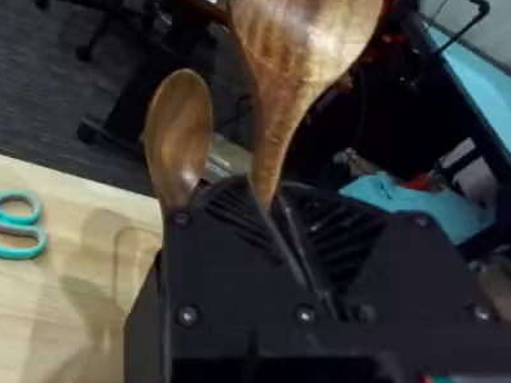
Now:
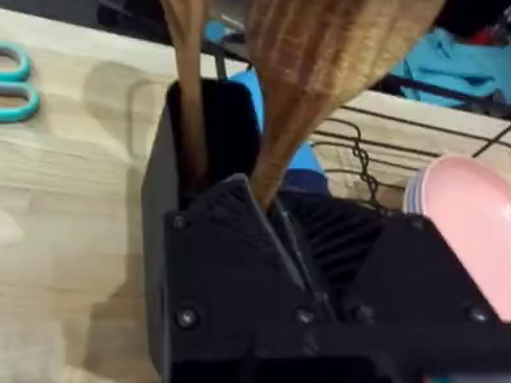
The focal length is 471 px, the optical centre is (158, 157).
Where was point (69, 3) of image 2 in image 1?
[52, 118]
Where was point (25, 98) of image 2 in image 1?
[35, 239]
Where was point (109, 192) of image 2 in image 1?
[97, 324]
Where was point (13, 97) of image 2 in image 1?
[26, 238]
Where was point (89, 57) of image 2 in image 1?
[87, 204]
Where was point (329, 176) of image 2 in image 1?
hidden
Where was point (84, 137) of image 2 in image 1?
[80, 275]
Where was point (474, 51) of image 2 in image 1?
[411, 194]
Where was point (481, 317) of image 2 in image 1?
on the gripper
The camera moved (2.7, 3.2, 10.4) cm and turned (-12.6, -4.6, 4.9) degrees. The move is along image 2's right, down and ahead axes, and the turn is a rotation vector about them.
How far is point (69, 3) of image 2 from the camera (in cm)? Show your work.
In image 1: (52, 118)
Lens distortion: small
With the camera's turn undone = (52, 118) rotated by (12.6, 4.6, -4.9) degrees = (80, 20)
Shift in y = 20 - 3 = 17 px
Pixels from centre = 20 - 157 = -137 px
Depth = (focal length * move down - pixels from centre * move ahead) / shift = (471 * 3.2 - (-137) * 10.4) / 17 = (1507.2 - (-1424.8)) / 17 = 2932 / 17 = 172.5 cm
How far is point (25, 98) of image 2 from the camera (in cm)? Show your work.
In image 1: (35, 239)
Lens distortion: small
With the camera's turn undone = (35, 239) rotated by (12.6, 4.6, -4.9) degrees = (79, 142)
Shift in x = 79 - 25 = 54 px
Pixels from centre = 79 - 158 = -79 px
Depth = (focal length * move right - pixels from centre * move ahead) / shift = (471 * 2.7 - (-79) * 10.4) / 54 = (1271.7 - (-821.6)) / 54 = 2093.3 / 54 = 38.8 cm
